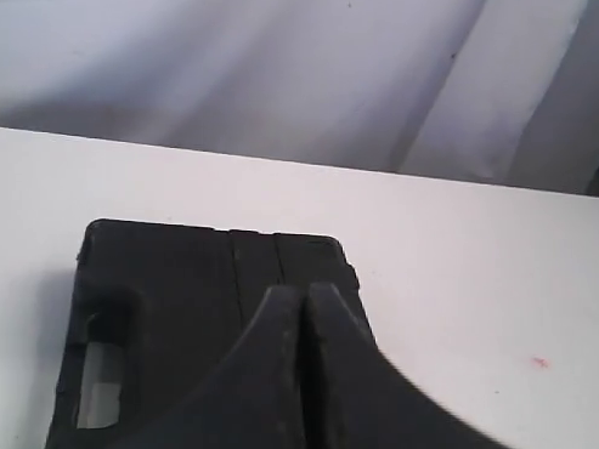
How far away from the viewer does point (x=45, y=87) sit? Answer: 0.777m
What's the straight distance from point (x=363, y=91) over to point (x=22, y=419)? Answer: 0.671m
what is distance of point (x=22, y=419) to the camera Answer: 0.390m
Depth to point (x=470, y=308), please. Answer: 0.575m
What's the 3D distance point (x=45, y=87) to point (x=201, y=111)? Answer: 0.207m
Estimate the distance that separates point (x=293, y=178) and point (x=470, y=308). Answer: 0.239m
